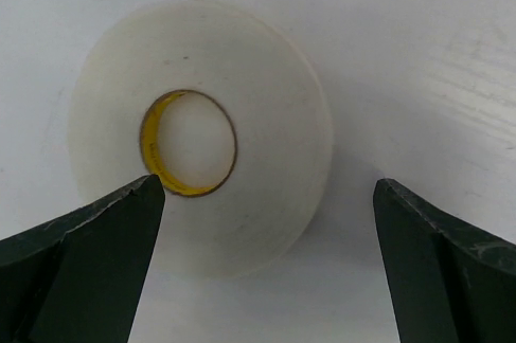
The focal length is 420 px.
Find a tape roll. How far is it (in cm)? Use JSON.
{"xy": [170, 51], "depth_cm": 16.8}
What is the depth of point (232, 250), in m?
0.167
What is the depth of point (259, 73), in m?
0.157
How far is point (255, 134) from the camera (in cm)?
15.8
